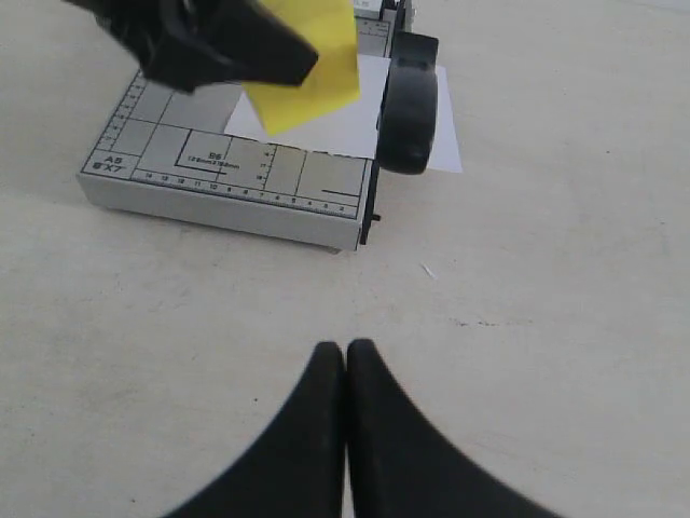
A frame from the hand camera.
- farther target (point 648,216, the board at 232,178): point 648,216
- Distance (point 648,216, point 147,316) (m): 0.358
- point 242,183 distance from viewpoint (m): 0.334
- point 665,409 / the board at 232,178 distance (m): 0.293
